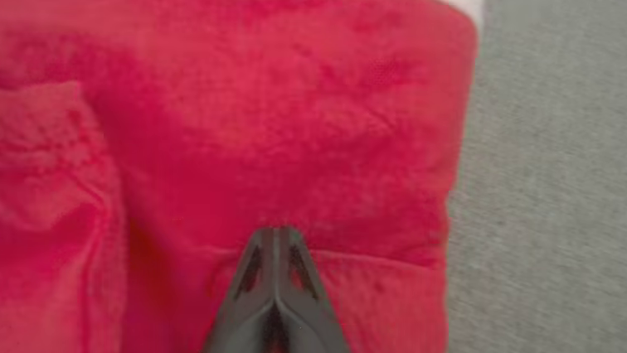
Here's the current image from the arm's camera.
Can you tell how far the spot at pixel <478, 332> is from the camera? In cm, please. 11.7 cm
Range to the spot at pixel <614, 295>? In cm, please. 12.3 cm
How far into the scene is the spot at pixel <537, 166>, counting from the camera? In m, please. 0.145 m
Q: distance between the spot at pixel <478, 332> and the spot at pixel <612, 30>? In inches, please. 5.8 in
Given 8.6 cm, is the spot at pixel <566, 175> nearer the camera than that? no
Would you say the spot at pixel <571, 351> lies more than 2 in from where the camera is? yes
